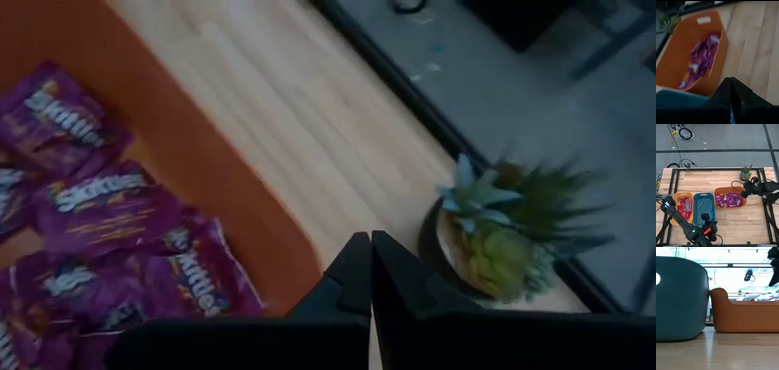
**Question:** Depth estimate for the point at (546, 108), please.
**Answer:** 75.3 in

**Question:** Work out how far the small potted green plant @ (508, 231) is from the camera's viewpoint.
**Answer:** 10.0 in

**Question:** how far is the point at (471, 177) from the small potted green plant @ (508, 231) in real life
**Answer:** 2.0 in

